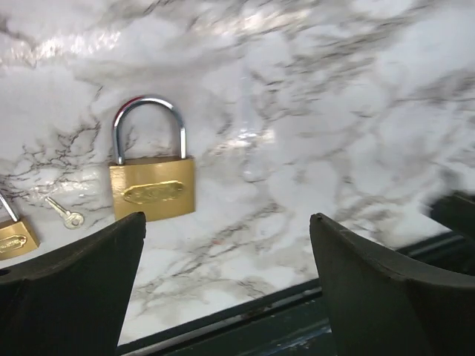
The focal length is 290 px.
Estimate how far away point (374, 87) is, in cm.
28.5
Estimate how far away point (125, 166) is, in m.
0.22
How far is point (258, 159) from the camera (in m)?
0.27
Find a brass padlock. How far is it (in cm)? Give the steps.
Position in the image: (156, 187)
Edge pixels: (149, 95), (154, 220)
Apparent size = √((154 − 149)² + (220 − 95)²) = 125 px
Real size ≈ 10.0 cm
Distance = focal length × real size ÷ apparent size = 290 × 10.0 ÷ 125 = 23.2 cm
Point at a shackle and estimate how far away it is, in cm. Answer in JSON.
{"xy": [151, 98], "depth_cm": 22.1}
